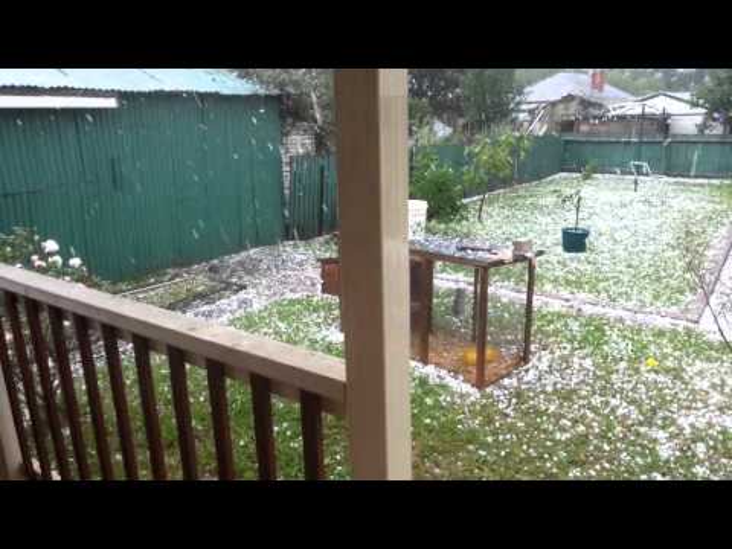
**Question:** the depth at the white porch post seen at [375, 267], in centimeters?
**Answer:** 151.6cm

